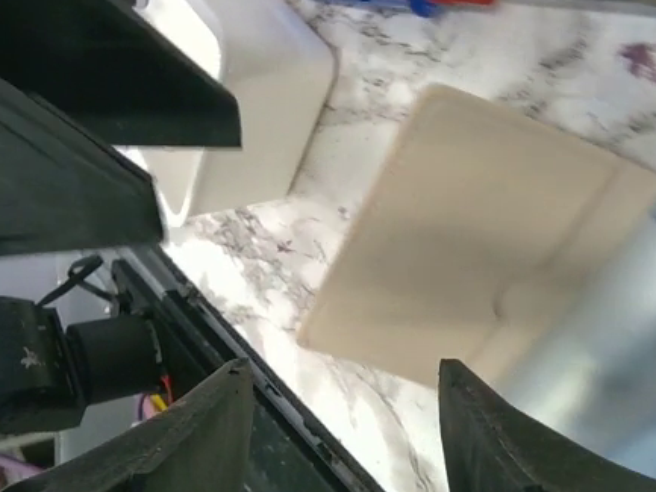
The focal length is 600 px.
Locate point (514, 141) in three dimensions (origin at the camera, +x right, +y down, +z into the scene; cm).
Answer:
(5.3, -2.9, 16.7)

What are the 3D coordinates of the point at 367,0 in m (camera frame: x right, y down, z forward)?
(0.015, -0.091, 0.229)

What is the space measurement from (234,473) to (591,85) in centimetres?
14.9

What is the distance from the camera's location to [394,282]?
7.57 inches

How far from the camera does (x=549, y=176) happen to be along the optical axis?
17.1cm

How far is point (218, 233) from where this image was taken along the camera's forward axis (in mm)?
383

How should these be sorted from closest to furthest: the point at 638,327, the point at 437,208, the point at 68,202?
1. the point at 68,202
2. the point at 638,327
3. the point at 437,208

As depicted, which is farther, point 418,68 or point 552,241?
point 418,68

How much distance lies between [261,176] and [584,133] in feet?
0.50

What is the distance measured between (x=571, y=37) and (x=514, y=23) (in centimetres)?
2.3

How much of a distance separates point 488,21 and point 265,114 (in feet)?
0.32

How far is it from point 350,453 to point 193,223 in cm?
19.4

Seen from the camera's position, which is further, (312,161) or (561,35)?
(312,161)

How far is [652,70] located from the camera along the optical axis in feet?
0.54

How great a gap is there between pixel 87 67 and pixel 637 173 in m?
0.16

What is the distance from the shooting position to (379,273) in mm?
191

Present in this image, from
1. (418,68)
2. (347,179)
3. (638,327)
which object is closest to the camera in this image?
(638,327)

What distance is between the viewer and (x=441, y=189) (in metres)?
0.17

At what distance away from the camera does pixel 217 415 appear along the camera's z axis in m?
0.11

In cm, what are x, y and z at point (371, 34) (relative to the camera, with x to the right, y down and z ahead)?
(1.9, -8.8, 25.3)

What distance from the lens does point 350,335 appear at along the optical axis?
0.21 meters

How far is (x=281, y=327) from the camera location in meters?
0.34

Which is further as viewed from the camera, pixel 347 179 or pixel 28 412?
pixel 28 412
